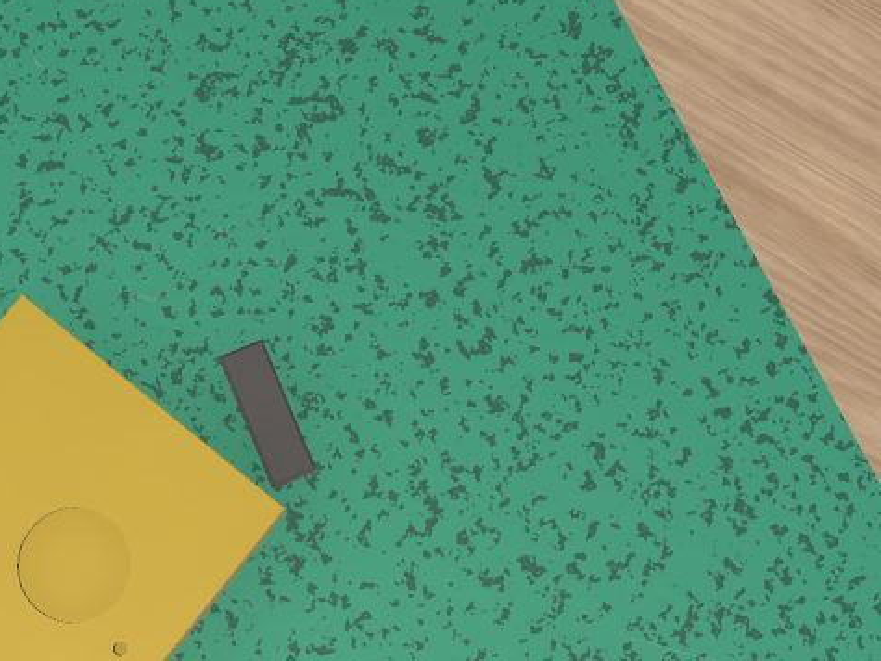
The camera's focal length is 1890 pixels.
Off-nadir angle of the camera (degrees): 9 degrees
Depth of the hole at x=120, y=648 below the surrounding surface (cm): 1 cm
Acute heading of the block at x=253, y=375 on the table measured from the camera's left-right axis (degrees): 67 degrees
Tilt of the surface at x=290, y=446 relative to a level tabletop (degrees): 0 degrees
